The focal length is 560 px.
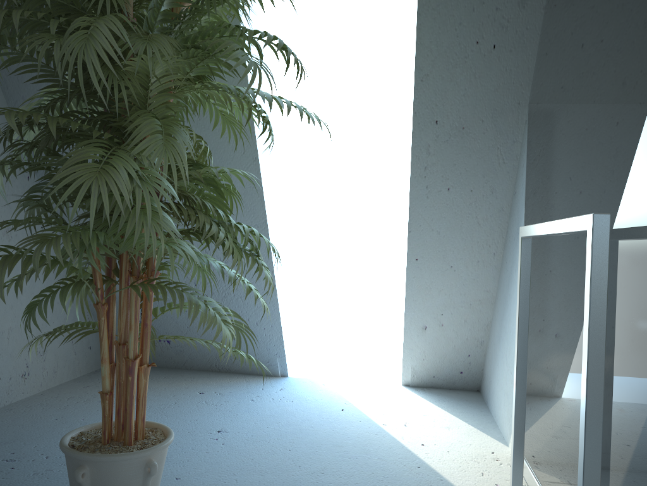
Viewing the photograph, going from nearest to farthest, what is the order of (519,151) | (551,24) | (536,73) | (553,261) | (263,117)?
(263,117) → (553,261) → (551,24) → (536,73) → (519,151)

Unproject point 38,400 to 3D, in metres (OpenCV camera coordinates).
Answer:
(-1.35, 0.74, 2.66)

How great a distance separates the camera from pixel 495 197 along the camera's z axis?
242 centimetres

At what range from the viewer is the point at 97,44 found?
1.00 m

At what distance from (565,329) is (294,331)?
6.86 feet

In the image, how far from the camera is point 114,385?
1499mm

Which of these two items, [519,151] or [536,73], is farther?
[519,151]

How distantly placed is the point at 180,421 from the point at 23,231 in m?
1.16

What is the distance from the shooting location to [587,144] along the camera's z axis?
142 centimetres

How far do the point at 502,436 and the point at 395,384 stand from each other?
0.91m

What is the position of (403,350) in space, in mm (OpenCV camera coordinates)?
(436, 584, 3053)

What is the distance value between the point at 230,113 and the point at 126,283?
0.76 metres

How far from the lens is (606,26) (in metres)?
1.32

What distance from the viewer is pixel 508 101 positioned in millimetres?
2170

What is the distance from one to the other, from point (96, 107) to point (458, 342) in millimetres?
2160

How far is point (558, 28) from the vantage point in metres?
1.76

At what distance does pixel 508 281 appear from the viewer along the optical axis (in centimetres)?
242

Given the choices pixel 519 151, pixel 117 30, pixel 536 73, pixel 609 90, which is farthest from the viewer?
pixel 519 151

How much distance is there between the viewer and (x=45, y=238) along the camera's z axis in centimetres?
113

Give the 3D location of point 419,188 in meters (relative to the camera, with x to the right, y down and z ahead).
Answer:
(0.42, -0.24, 2.45)

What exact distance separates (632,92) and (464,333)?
1.94 m

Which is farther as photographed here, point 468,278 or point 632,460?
point 468,278
